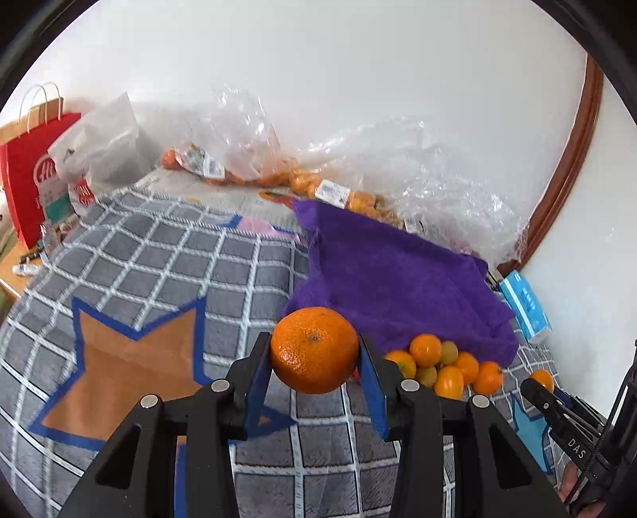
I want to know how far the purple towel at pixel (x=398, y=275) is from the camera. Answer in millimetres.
330 millimetres
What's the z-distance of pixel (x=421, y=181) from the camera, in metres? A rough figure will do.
0.41 metres
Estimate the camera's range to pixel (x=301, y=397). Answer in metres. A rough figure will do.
0.16 metres
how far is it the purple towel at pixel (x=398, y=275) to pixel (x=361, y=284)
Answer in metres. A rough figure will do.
0.08 metres
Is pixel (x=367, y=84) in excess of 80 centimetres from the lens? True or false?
False
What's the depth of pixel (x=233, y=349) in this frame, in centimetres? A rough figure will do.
17 centimetres
